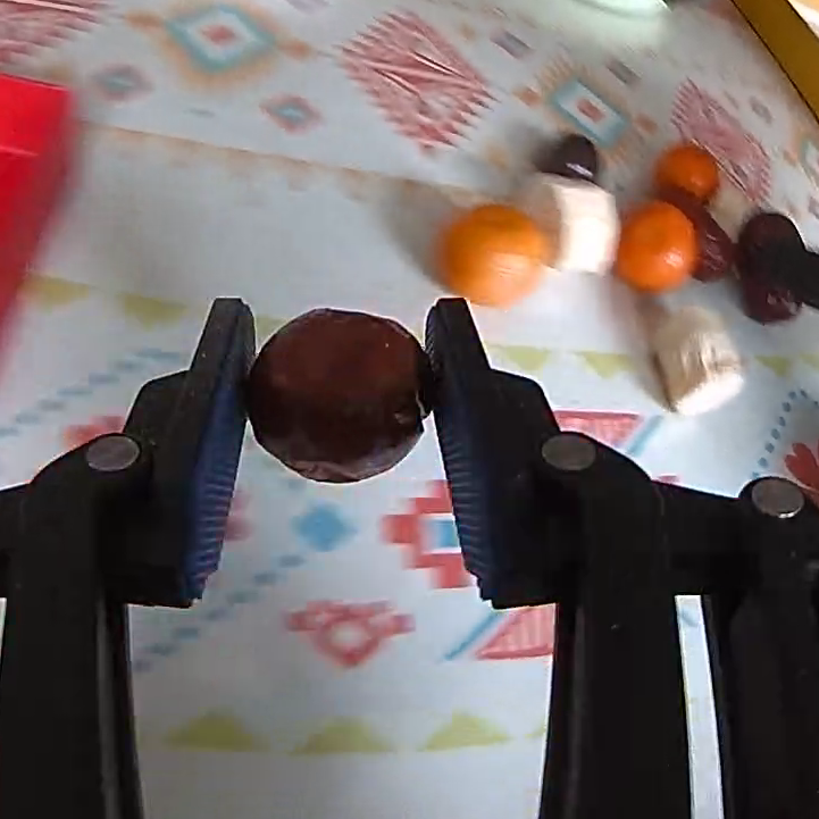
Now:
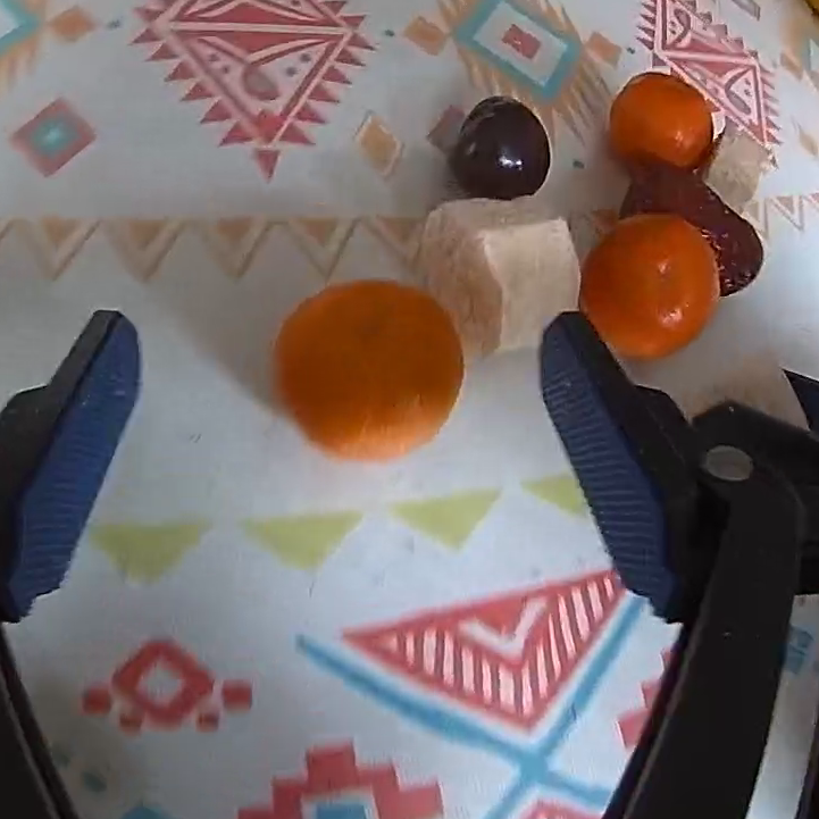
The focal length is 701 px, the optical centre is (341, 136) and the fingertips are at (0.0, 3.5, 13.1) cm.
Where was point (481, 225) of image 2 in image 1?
[559, 185]
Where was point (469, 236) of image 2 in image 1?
[551, 191]
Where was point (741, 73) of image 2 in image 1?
[746, 154]
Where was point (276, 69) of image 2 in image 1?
[433, 100]
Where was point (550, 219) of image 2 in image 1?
[602, 195]
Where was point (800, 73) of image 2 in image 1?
[795, 163]
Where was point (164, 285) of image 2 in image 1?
[368, 206]
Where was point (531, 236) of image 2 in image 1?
[589, 198]
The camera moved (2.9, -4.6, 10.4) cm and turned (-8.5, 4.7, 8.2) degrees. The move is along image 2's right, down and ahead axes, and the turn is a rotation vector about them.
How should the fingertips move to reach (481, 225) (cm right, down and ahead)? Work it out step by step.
In image 1: (559, 185)
Lens distortion: small
Without the rotation = (559, 185) rotated by (8.5, -4.7, -8.2) degrees = (495, 54)
Shift in y = 54 - 225 = -171 px
Pixels from centre = 54 - 136 = -82 px
Depth = (focal length × move down - pixels from centre × move ahead) / shift = (701 × (-4.6) - (-82) × 10.4) / (-171) = (-3224.6 - (-852.8)) / (-171) = -2371.8 / (-171) = 13.9 cm
Right of the camera = (x - centre x) × depth / focal length = (481 - 341) × 13.9 / 701 = 2.8 cm
Down from the camera = (y - centre y) × depth / focal length = (225 - 136) × 13.9 / 701 = 1.8 cm
From the fingertips = (right, down, depth) - fingertips = (2.8, 1.8, 13.9) - (0.0, 3.5, 13.1) = (2.8, -1.7, 0.8) cm
Between the fingers? maybe
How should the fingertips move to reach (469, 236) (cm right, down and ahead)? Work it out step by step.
In image 1: (551, 191)
Lens distortion: small
Without the rotation = (551, 191) rotated by (8.5, -4.7, -8.2) degrees = (488, 61)
Shift in y = 61 - 236 = -175 px
Pixels from centre = 61 - 136 = -75 px
Depth = (focal length × move down - pixels from centre × move ahead) / shift = (701 × (-4.6) - (-75) × 10.4) / (-175) = (-3224.6 - (-780)) / (-175) = -2444.6 / (-175) = 14.0 cm
Right of the camera = (x - centre x) × depth / focal length = (469 - 341) × 14.0 / 701 = 2.6 cm
Down from the camera = (y - centre y) × depth / focal length = (236 - 136) × 14.0 / 701 = 2.0 cm
From the fingertips = (right, down, depth) - fingertips = (2.6, 2.0, 14.0) - (0.0, 3.5, 13.1) = (2.6, -1.5, 0.9) cm
Between the fingers? maybe
